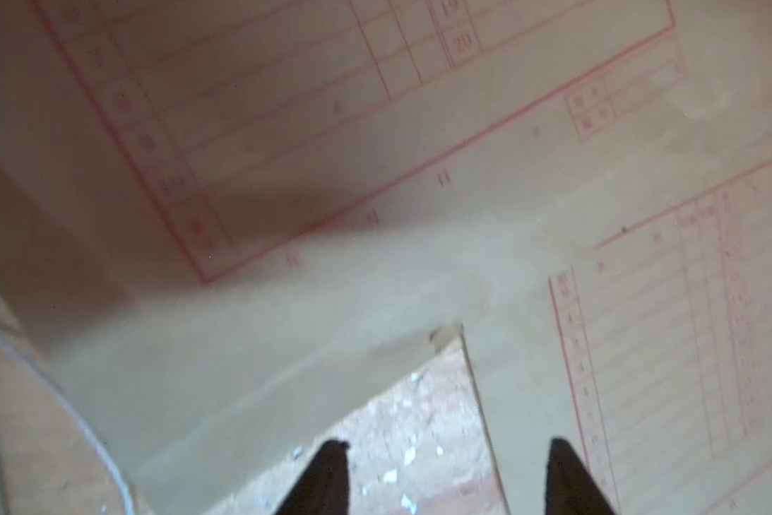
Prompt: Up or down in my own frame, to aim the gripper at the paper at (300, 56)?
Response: up

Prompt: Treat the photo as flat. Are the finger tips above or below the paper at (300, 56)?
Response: below

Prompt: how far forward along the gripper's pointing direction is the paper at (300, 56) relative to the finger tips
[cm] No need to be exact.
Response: 6

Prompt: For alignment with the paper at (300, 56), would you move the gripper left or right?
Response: left

